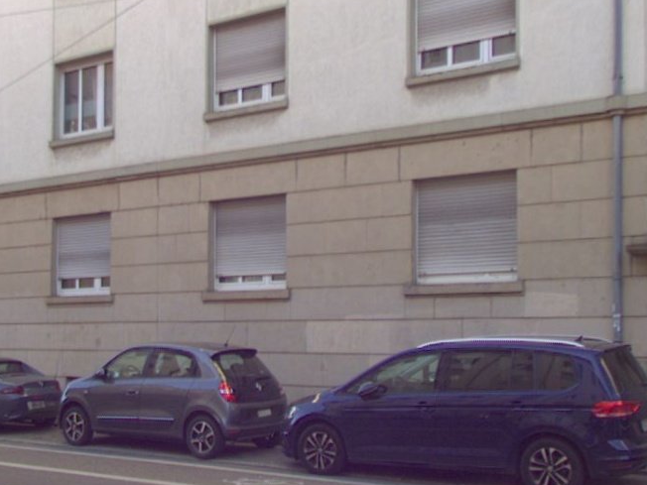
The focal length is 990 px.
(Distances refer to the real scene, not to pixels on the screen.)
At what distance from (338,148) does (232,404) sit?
528 cm

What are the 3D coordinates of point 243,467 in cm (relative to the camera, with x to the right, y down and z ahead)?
(-105, 285, 1270)

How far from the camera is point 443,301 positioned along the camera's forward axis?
51.3ft

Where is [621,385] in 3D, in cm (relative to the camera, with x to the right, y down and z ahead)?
(302, 143, 1050)

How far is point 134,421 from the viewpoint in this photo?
13.8 meters

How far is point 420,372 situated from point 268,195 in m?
5.65

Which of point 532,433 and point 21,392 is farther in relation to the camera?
point 21,392

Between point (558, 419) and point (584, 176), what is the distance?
509 cm

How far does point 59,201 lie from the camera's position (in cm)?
2025

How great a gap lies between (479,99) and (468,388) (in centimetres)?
585

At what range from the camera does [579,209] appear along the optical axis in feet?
48.1

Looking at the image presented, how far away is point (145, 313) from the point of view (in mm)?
18791

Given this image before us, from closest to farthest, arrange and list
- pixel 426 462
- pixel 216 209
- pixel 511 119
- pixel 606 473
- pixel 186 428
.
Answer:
pixel 606 473 < pixel 426 462 < pixel 186 428 < pixel 511 119 < pixel 216 209

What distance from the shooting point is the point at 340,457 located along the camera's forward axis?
462 inches

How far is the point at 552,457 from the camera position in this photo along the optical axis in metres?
10.6

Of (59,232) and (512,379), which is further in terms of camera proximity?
(59,232)

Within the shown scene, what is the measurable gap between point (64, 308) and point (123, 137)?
11.9 ft

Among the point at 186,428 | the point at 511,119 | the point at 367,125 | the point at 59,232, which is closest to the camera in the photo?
the point at 186,428

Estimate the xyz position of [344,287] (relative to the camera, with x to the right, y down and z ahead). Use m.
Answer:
(0.32, 0.72, 16.56)

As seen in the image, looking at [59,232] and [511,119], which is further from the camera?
[59,232]

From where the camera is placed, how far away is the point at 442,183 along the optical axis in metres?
16.0

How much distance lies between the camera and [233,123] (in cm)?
1800

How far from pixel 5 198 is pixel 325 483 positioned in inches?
507
